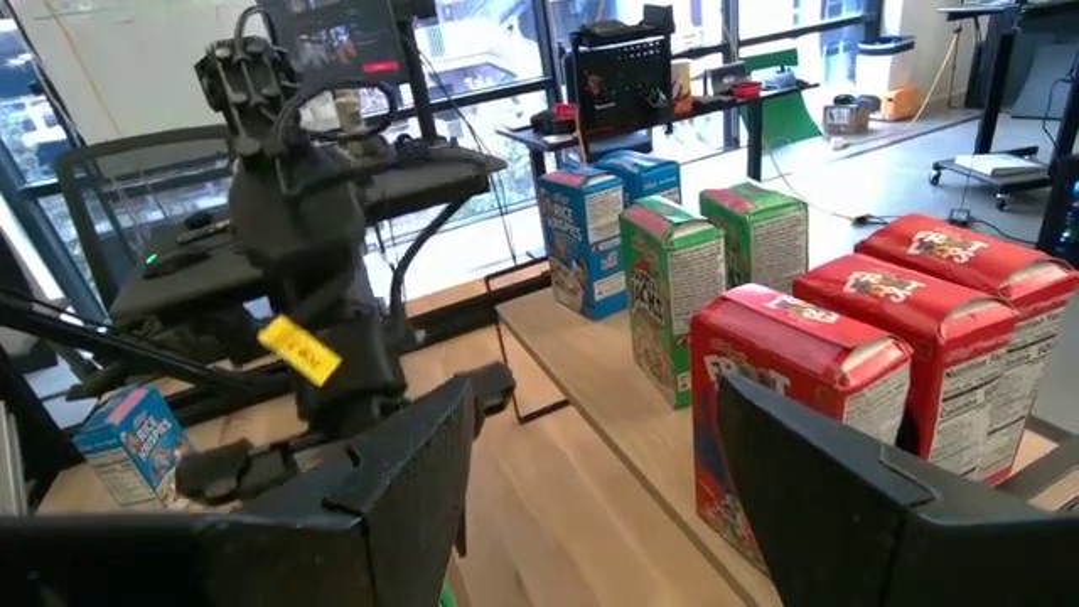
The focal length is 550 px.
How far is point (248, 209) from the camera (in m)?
0.279
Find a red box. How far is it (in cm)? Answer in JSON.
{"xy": [826, 359], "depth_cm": 19.1}
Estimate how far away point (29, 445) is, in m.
0.640
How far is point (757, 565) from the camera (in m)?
0.257
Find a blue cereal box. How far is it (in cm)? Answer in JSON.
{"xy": [579, 191], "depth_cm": 44.1}
